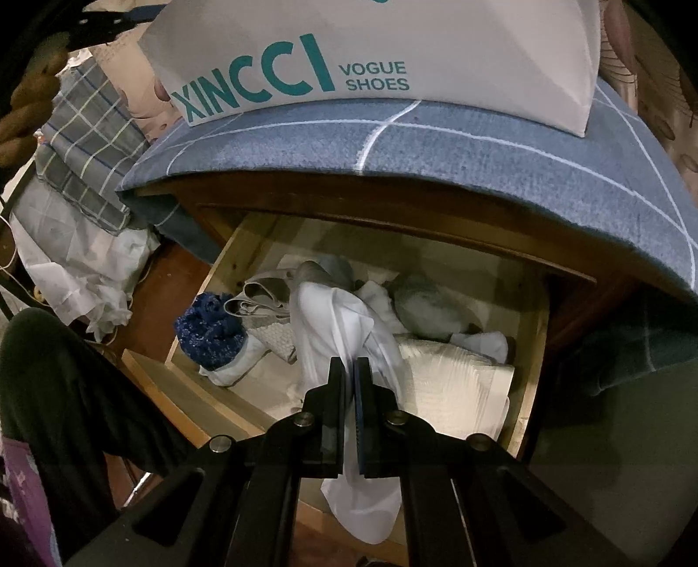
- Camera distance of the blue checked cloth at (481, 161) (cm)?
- It's roughly 6.5 cm from the lens.
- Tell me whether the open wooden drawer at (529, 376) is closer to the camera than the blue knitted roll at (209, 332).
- yes
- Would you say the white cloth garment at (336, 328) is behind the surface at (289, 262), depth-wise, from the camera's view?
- no
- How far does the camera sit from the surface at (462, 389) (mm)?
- Its depth is about 174 mm.
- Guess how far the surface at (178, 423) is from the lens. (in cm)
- It's about 15.9 cm away.
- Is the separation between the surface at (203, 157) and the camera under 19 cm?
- yes
